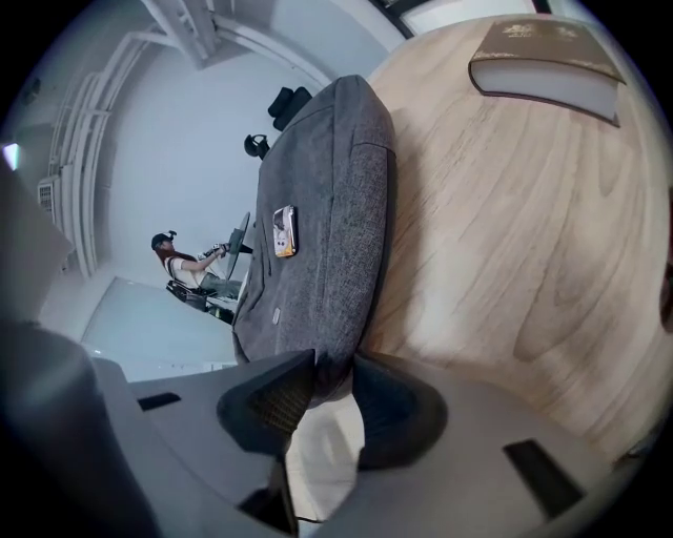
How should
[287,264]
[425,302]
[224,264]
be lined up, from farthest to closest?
[224,264] → [287,264] → [425,302]

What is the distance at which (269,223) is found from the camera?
0.739 ft

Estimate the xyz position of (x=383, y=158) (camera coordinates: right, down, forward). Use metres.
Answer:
(0.037, -0.089, 0.104)

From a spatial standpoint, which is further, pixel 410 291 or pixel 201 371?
pixel 201 371

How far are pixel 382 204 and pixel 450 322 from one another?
9.3 cm

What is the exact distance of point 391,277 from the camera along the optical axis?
13.4 centimetres

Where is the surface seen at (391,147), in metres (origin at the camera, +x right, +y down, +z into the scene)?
(0.046, -0.105, 0.107)

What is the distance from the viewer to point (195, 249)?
161.0cm

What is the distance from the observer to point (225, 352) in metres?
1.570

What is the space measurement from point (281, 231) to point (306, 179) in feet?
0.228

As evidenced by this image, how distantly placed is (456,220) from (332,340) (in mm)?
128

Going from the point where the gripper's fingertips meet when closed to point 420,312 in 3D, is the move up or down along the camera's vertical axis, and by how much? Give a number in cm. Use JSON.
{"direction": "up", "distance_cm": 2.4}

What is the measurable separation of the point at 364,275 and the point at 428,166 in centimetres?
13.0

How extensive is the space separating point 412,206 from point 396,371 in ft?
0.440

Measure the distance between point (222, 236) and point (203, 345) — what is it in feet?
4.384

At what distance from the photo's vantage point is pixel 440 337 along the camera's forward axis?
0.093 metres

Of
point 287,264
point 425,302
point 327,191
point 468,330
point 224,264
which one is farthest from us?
point 224,264

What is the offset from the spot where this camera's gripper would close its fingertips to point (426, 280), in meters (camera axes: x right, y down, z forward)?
(0.076, -0.048, 0.005)

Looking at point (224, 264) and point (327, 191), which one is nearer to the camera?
point (327, 191)

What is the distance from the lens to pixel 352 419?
0.126m

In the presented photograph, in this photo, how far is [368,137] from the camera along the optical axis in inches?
4.20

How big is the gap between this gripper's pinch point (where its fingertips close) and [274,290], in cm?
13.1

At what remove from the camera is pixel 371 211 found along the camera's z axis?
103 mm

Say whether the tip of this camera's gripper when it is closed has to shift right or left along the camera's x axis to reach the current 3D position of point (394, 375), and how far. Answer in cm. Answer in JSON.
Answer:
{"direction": "right", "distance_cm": 3.5}

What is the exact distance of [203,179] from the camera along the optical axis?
125.9cm

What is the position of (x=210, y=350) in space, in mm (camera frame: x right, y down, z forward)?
(-1466, 907, 1469)
